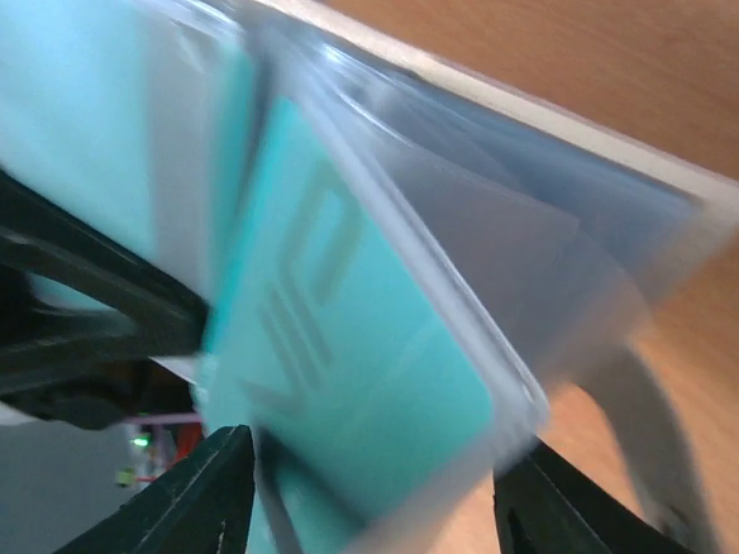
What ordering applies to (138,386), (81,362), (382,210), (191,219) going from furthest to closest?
(138,386), (81,362), (191,219), (382,210)

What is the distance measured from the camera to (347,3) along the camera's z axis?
472 mm

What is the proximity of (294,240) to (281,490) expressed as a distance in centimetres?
5.0

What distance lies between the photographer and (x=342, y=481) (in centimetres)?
7.9

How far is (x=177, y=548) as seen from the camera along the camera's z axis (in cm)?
6.3

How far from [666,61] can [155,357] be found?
1.085ft

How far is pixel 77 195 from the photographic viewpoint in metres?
0.102

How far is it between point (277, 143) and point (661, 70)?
315mm

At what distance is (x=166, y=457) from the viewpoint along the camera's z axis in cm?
38.4

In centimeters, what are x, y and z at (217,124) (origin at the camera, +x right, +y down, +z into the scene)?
(-2.4, -2.4, 7.8)

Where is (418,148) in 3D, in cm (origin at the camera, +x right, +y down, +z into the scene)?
(0.7, -1.8, 7.0)

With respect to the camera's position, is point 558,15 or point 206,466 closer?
point 206,466

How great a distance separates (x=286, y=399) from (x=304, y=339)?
0.014 metres

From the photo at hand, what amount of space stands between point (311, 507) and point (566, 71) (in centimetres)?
33.5

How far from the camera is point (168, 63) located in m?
0.075

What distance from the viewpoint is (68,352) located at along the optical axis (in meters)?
0.120

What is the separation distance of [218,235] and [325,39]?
42 millimetres

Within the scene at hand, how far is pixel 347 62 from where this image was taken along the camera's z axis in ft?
0.226

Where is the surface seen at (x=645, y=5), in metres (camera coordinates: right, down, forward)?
(0.178, -0.175, 0.317)

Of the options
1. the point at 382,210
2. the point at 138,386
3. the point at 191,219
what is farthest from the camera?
the point at 138,386

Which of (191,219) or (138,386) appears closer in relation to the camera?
(191,219)

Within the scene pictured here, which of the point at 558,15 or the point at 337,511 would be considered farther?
the point at 558,15

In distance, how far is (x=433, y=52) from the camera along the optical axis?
1.306 feet
